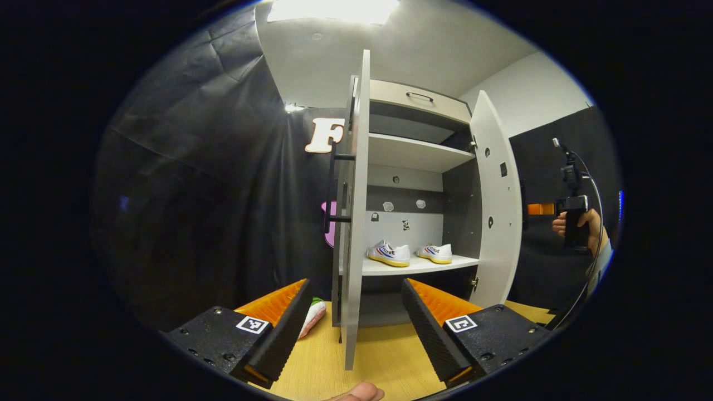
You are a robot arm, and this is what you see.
estimated depth of the grey-white shoe cabinet seen at (415, 167) (m): 0.736
the point at (483, 185) depth from viewpoint (m): 0.494
the point at (286, 144) or the point at (382, 267) nearer camera: point at (382, 267)
the point at (380, 305) camera distance (m): 0.535
depth of the point at (212, 253) (m): 0.419
